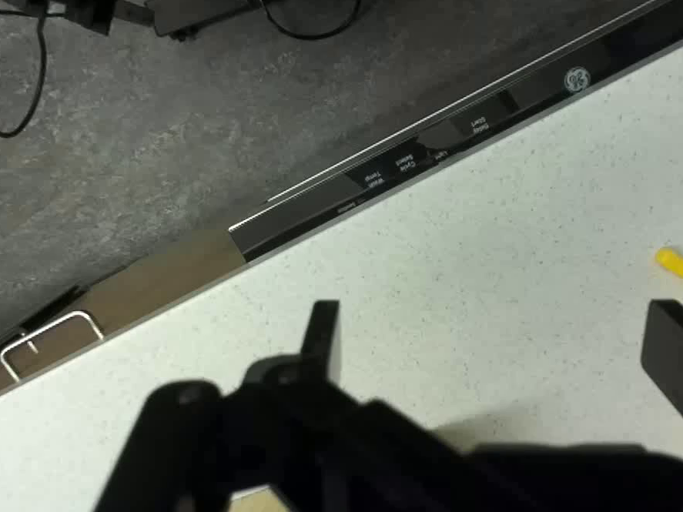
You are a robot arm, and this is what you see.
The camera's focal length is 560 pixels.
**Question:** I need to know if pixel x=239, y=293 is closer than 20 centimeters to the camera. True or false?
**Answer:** false

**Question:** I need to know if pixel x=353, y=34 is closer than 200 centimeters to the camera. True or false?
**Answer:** true

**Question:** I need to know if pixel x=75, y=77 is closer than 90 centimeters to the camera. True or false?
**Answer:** false

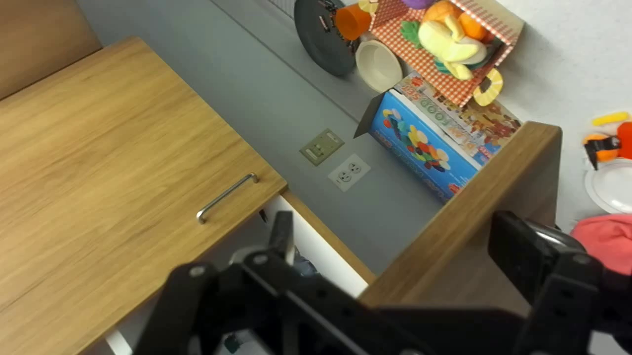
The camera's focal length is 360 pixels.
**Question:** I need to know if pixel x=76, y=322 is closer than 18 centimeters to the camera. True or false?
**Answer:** false

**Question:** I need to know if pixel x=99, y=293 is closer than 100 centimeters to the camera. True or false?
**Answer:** true

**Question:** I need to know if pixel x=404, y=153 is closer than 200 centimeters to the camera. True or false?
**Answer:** true

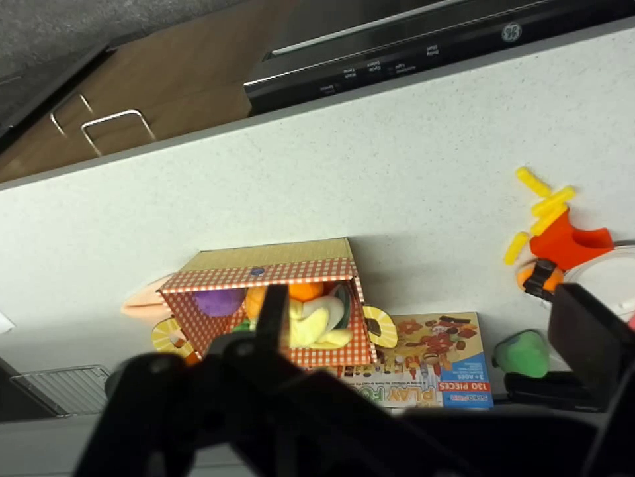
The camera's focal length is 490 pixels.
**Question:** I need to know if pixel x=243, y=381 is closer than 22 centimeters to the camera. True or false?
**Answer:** true

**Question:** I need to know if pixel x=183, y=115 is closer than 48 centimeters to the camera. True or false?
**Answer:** false

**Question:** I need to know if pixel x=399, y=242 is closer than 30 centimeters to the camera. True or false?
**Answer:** false

